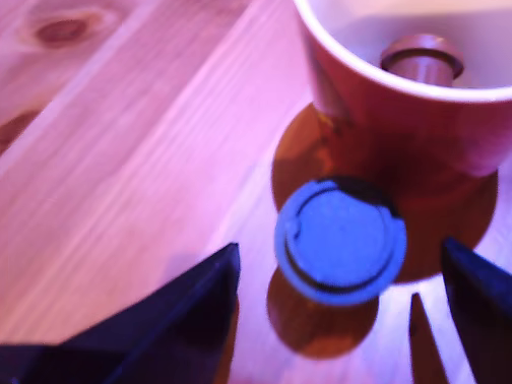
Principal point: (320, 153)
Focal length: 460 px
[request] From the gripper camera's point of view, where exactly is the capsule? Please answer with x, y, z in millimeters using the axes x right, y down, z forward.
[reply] 5, 23, 124
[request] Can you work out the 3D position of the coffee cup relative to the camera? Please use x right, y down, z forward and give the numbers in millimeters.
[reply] 50, -47, 172
